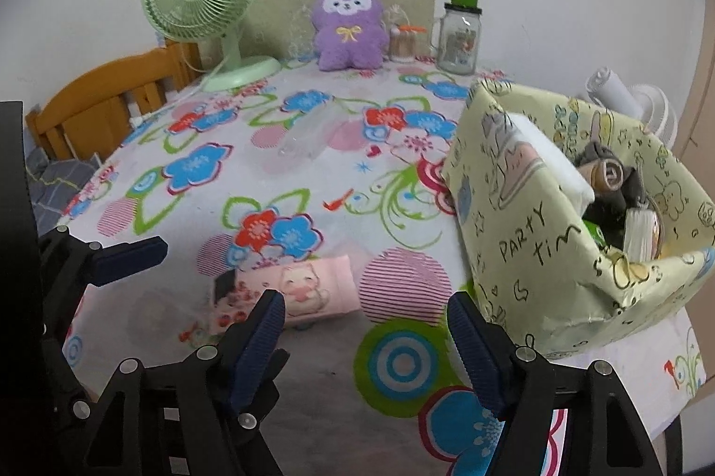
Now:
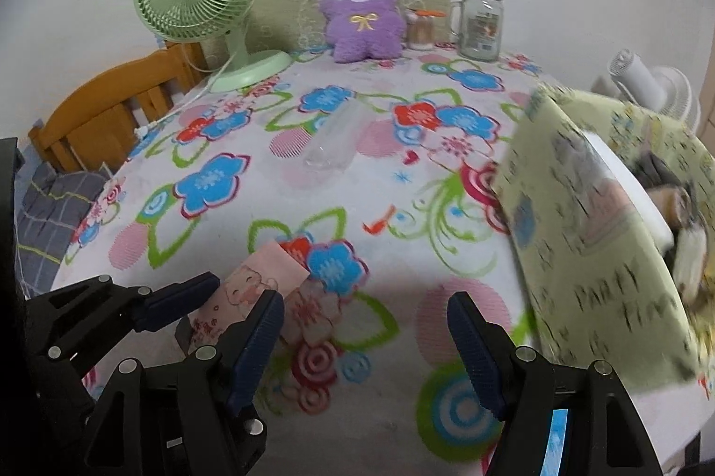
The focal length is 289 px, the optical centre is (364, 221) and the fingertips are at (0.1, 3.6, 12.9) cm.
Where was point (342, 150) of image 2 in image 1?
[313, 143]
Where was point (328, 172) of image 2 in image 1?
[299, 160]
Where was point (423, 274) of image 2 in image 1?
[370, 243]
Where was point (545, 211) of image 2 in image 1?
[477, 183]
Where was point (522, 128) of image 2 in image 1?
[463, 117]
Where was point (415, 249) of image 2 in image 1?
[366, 223]
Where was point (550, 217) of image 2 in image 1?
[480, 187]
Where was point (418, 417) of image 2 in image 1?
[356, 368]
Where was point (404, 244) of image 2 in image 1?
[357, 218]
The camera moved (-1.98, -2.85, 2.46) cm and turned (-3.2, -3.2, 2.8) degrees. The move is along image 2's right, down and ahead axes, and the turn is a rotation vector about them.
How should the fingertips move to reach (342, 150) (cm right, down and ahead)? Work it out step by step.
In image 1: (313, 143)
Lens distortion: too large to triangulate
Depth ≈ 26.2 cm
Right of the camera ≈ -2.1 cm
Down from the camera ≈ -6.6 cm
From the fingertips = (right, down, depth) - fingertips = (-2.1, -6.6, 26.2) - (0.1, 3.6, 12.9) = (-2.2, -10.2, 13.3) cm
Would closing now pinch that exact spot? no
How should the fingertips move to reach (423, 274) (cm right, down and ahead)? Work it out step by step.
In image 1: (370, 243)
Lens distortion: small
With the camera's turn undone = (370, 243) rotated by (3.2, 3.2, -2.8) degrees = (387, 226)
Shift in y = 226 - 274 = -48 px
Pixels from centre = 226 - 221 = 5 px
Depth = (focal length * move down - pixels from centre * move ahead) / shift = (289 * (-2.85) - 5 * 2.46) / (-48) = (-823.65 - 12.3) / (-48) = -835.95 / (-48) = 17.4 cm
Right of the camera = (x - centre x) * depth / focal length = (423 - 364) * 17.4 / 289 = 3.6 cm
Down from the camera = (y - centre y) * depth / focal length = (274 - 221) * 17.4 / 289 = 3.2 cm
From the fingertips = (right, down, depth) - fingertips = (3.6, 3.2, 17.4) - (0.1, 3.6, 12.9) = (3.5, -0.4, 4.5) cm
Would closing now pinch that exact spot? no
